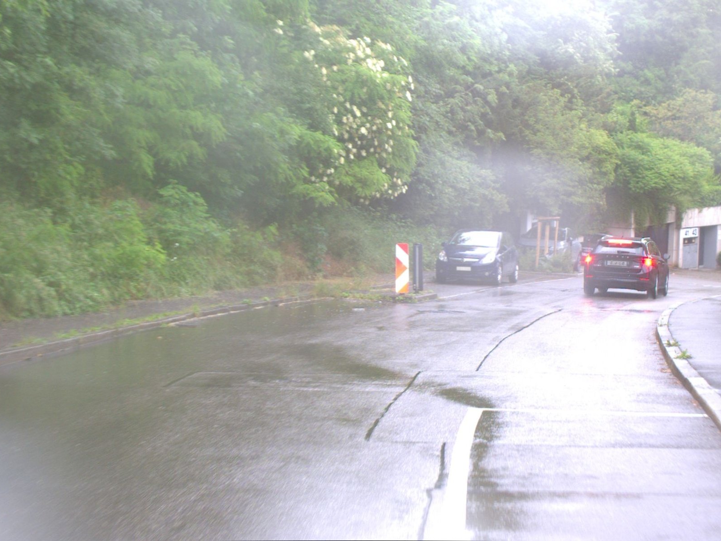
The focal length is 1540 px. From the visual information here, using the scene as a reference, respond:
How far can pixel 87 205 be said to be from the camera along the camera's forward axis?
83.2 ft

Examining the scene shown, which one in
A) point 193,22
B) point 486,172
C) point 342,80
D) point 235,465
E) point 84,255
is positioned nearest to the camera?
point 235,465

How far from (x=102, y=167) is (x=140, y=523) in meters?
21.0

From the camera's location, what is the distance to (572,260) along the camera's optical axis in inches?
1985

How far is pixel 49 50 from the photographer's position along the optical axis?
24.5 metres

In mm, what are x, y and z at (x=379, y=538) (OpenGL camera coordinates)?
(93, -1342, -7790)

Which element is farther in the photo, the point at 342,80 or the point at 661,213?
the point at 661,213

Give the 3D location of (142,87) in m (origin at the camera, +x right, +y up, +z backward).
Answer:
(-3.93, 3.29, -27.82)

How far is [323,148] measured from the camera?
109 feet

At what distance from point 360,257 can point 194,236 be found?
11436mm

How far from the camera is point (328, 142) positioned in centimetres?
3301

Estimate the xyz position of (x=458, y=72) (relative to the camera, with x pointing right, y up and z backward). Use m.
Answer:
(2.77, 5.52, -43.39)

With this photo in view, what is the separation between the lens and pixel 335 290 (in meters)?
31.2

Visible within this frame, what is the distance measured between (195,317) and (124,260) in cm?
162

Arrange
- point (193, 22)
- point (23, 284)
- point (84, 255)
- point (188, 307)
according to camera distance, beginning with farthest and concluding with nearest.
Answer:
point (193, 22) → point (188, 307) → point (84, 255) → point (23, 284)

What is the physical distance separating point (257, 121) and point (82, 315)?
10.1 m

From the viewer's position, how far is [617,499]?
8924 mm

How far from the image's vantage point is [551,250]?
51.3m

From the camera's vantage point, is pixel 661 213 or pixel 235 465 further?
pixel 661 213

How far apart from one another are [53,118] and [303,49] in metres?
10.6

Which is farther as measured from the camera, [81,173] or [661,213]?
[661,213]

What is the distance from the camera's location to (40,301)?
68.5 ft

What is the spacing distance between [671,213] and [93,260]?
174 feet
